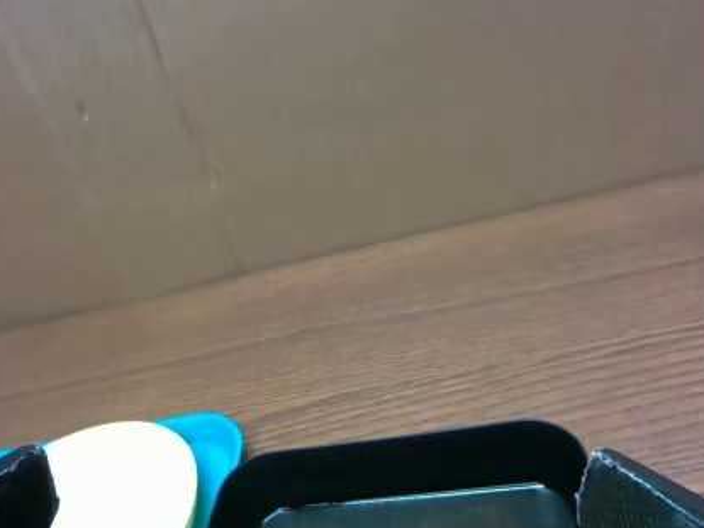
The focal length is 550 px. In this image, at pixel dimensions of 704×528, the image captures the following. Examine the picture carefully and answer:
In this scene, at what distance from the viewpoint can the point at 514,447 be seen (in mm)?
287

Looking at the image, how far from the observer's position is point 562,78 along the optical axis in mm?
545

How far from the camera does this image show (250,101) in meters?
0.555

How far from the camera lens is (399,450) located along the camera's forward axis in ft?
0.965

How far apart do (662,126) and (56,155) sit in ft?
2.066

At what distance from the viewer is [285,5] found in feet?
1.694

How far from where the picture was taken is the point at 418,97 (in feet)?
1.817

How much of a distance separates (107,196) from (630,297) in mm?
525

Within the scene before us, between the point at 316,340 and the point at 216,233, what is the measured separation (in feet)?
0.704

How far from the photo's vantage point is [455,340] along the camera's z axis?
16.98 inches

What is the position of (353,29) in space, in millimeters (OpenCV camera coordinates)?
(1, -222, 525)

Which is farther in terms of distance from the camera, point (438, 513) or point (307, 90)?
point (307, 90)

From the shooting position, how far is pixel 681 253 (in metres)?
0.460

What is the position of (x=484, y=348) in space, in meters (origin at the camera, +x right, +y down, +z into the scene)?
(0.097, 0.063, 0.414)

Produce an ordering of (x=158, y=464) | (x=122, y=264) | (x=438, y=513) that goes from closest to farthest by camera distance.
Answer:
(x=438, y=513) → (x=158, y=464) → (x=122, y=264)

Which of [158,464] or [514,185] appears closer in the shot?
[158,464]

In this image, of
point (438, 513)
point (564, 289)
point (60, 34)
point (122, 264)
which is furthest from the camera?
point (122, 264)

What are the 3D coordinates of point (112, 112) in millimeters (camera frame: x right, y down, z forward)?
(-250, -158, 560)

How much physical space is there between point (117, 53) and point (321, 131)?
21.7cm

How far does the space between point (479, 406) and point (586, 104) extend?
34.9 cm

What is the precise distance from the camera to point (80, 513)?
0.347 metres

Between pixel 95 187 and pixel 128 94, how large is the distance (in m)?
0.115

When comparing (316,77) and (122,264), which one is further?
(122,264)
